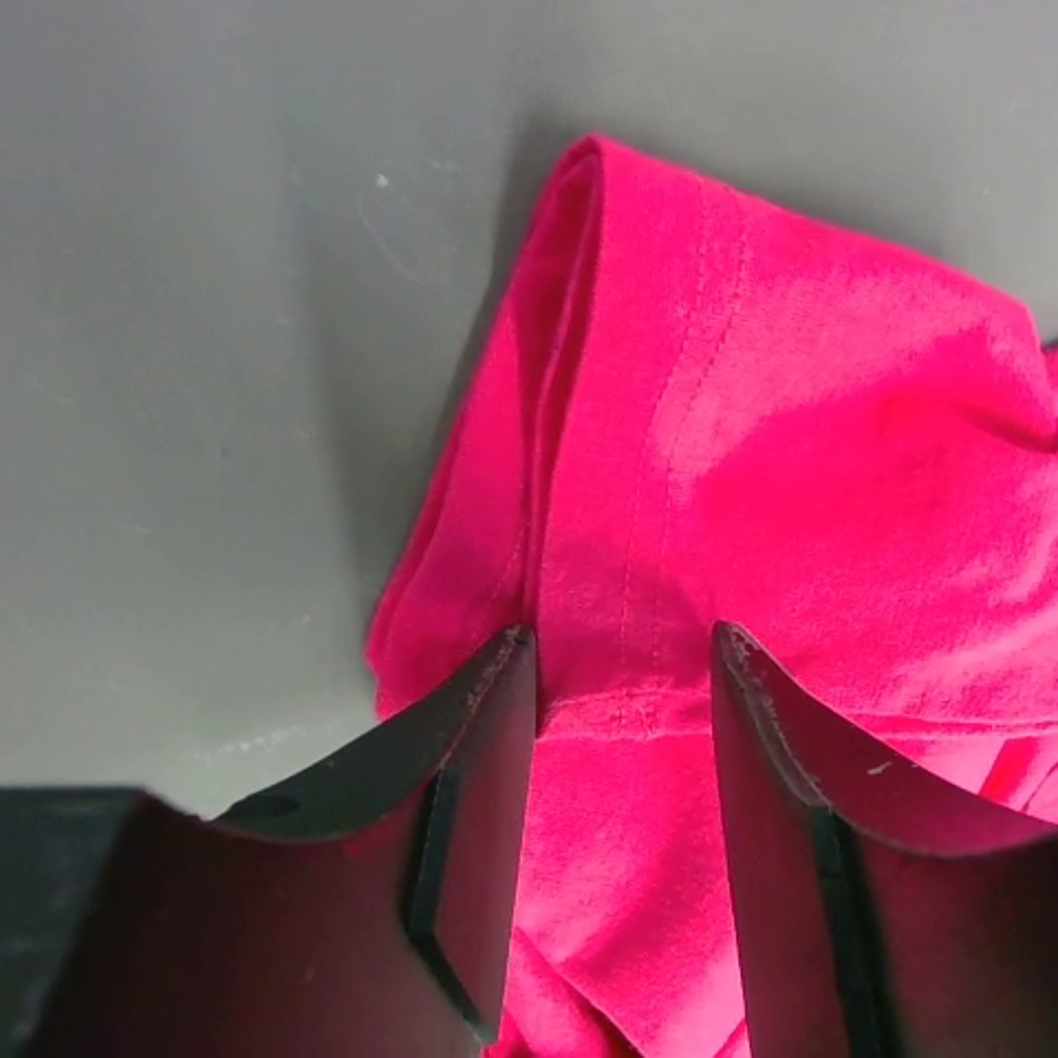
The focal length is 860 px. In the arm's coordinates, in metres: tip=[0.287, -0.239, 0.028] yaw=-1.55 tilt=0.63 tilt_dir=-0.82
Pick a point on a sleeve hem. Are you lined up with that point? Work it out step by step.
Sleeve hem: pixel (627, 706)
Spot straight below the gripper: (620, 641)
Offset right in the image ≈ -0.003 m
Offset up in the image ≈ -0.007 m
Image right, in the arm's axes = (cos(yaw), sin(yaw)) = (cos(-1.55), sin(-1.55)) = (0.021, -1.000)
Image up, in the arm's axes = (-sin(yaw), cos(yaw)) = (1.000, 0.021)
Move = offset right × image right + offset up × image up = -0.003 × (0.021, -1.000) + (-0.007) × (1.000, 0.021) = (-0.007, 0.003) m
Target = tip + move = (0.287, -0.239) + (-0.007, 0.003) = (0.280, -0.236) m
Distance to move = √((-0.007)² + 0.003²) = 0.008 m
Lined up (within 0.02 m)? 0.008 < 0.02, so yes
